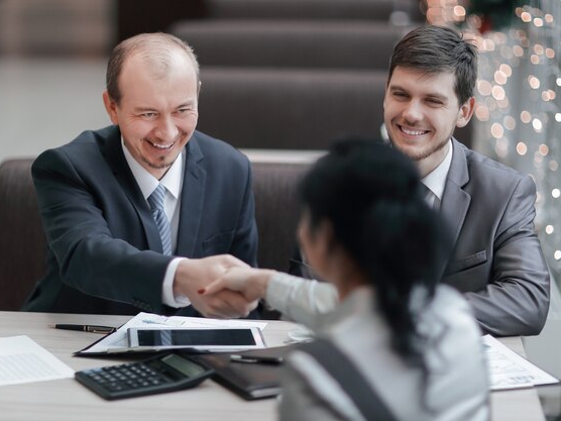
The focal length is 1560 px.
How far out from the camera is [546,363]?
4247 mm

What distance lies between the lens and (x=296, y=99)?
7196 millimetres

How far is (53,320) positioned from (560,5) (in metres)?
3.35

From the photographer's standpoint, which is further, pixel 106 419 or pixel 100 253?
pixel 100 253

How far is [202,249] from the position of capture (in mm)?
3966

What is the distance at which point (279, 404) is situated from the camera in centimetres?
211

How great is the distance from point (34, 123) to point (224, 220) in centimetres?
741

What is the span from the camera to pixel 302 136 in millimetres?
7304

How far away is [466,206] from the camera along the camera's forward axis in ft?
12.0

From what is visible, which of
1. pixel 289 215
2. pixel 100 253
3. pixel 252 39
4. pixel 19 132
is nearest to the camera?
pixel 100 253

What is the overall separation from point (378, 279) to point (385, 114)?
1891mm

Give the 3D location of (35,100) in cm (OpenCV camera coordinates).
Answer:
(-195, -88, 1245)

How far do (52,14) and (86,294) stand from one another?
51.1 feet

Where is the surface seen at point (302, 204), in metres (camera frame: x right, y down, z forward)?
(0.03, -0.01, 2.03)

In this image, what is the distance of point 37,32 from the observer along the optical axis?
56.8 feet

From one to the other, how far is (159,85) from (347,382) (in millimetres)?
1832

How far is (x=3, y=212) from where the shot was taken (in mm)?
4586

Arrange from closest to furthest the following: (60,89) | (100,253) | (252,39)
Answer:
1. (100,253)
2. (252,39)
3. (60,89)

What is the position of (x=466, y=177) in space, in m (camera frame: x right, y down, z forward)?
(0.44, -0.08, 3.72)

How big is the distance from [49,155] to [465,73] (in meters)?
1.03

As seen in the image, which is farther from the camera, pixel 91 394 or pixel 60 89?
pixel 60 89

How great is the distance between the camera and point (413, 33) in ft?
12.4

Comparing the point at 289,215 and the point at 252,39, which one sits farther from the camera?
the point at 252,39
